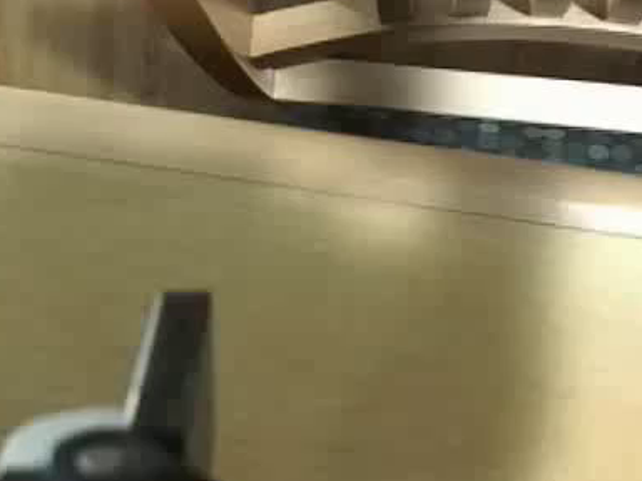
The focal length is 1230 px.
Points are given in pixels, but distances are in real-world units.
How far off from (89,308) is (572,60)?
1.709 feet

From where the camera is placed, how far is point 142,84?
1356 millimetres

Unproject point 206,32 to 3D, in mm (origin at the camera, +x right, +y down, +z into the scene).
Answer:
(-61, -110, 646)

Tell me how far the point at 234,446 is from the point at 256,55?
11.12 inches

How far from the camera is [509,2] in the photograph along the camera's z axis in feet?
2.47

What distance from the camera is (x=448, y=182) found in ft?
1.81

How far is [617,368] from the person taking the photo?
1.799 feet

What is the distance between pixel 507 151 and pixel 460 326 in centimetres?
39.1

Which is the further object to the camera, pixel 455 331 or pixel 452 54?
pixel 452 54

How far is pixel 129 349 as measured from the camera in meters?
0.56

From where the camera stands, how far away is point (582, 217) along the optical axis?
54.5 cm

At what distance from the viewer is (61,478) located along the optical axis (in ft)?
0.37

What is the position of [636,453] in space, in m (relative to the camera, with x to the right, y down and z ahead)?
(0.140, 0.095, 0.551)

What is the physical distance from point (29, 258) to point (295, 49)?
0.27 m

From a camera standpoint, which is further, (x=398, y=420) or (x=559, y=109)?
(x=559, y=109)

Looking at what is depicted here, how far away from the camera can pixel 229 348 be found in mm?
561

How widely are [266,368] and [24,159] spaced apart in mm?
148

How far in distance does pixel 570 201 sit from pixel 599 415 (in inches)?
3.80

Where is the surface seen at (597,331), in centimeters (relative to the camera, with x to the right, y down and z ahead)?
(12.3, 4.0, 54.8)

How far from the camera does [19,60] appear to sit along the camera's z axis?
136.7 centimetres
